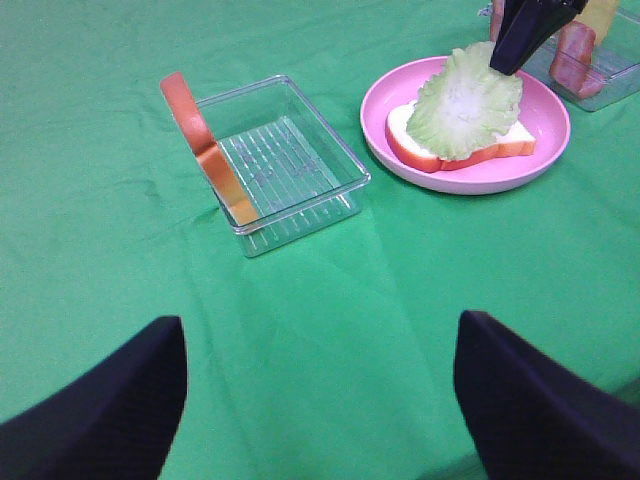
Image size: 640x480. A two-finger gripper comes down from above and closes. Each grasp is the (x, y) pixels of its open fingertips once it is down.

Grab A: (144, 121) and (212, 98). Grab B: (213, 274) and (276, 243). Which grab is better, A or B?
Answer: A

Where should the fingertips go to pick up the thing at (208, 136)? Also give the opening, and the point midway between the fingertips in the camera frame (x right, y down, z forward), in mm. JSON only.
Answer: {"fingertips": [[310, 164], [356, 147]], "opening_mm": 53, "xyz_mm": [16, -63, 499]}

